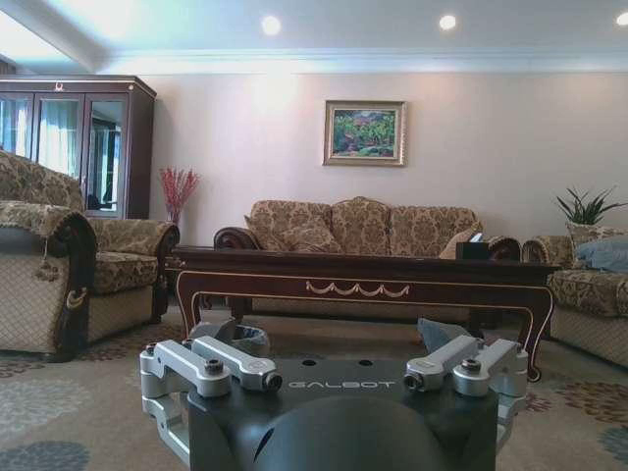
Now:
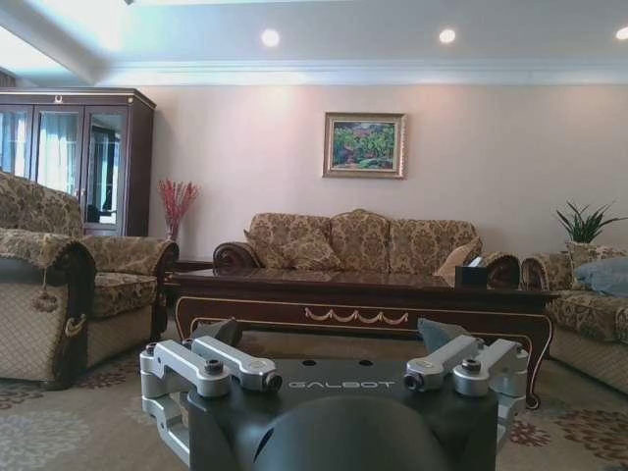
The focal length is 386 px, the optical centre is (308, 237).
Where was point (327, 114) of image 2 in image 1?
[327, 102]
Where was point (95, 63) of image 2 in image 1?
[95, 51]
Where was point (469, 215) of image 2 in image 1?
[469, 202]
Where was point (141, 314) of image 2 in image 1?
[142, 294]
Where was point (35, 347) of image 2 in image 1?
[37, 319]
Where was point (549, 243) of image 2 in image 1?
[550, 229]
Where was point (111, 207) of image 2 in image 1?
[111, 198]
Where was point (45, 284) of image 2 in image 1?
[46, 253]
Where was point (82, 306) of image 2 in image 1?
[84, 279]
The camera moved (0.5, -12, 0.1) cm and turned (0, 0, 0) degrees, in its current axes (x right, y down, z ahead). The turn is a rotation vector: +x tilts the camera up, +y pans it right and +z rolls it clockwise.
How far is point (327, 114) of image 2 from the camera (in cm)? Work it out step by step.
Same point in image 1: (327, 102)
Lens distortion: small
Without the rotation = (327, 102) rotated by (0, 0, 0) degrees = (327, 102)
Disparity in y = 102 - 114 = -12 px
Pixels from centre = 102 - 237 = -135 px
Depth = (focal length * move down - pixels from centre * move ahead) / disparity = (386 * (-12) - (-135) * 0.1) / (-12) = (-4632 - (-13.5)) / (-12) = -4618.5 / (-12) = 384.9 cm
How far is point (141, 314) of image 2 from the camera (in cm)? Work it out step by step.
Same point in image 1: (142, 294)
Lens distortion: small
Without the rotation = (142, 294) rotated by (0, 0, 0) degrees = (142, 294)
Disparity in y = 294 - 314 = -20 px
Pixels from centre = 294 - 237 = 57 px
Depth = (focal length * move down - pixels from centre * move ahead) / disparity = (386 * (-12) - 57 * 0.1) / (-20) = (-4632 - 5.7) / (-20) = -4637.7 / (-20) = 231.9 cm
